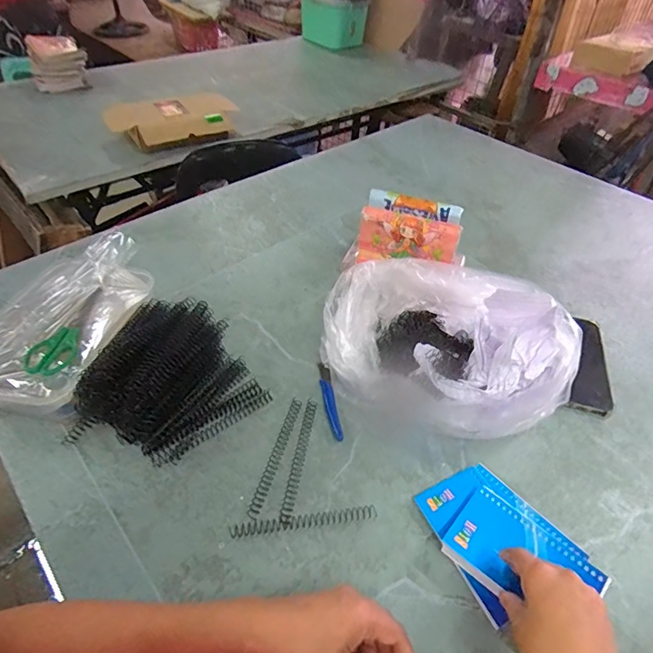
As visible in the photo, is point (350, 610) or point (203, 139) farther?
point (203, 139)

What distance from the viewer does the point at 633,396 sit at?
594 millimetres

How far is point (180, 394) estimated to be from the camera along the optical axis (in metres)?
0.530

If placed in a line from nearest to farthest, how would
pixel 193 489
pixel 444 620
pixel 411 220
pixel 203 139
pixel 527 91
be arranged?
pixel 444 620 < pixel 193 489 < pixel 411 220 < pixel 203 139 < pixel 527 91

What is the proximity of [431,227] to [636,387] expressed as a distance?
358mm

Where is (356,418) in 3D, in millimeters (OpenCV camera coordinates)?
(38, 114, 546)

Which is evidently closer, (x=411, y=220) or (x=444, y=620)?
(x=444, y=620)

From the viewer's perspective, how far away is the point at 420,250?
0.688 metres

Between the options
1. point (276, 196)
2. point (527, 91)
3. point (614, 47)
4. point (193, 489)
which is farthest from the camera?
point (527, 91)

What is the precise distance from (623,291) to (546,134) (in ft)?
7.029

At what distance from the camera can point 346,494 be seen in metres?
0.481

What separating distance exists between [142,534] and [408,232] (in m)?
0.525

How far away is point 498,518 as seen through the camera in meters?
0.444

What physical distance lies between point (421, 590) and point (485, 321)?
29.4 cm

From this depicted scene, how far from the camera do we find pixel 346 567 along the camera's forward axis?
0.431m

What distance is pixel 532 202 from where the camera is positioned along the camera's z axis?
966 mm

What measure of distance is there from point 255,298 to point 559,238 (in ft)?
1.995

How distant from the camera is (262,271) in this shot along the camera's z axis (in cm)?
76.5

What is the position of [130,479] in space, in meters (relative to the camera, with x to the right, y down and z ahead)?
(-0.218, 0.170, 0.490)

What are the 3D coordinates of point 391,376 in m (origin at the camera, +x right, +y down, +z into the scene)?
(0.083, 0.063, 0.558)

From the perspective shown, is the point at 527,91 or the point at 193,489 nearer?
the point at 193,489

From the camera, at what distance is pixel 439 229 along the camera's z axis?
654 millimetres

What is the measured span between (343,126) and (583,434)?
1.963m
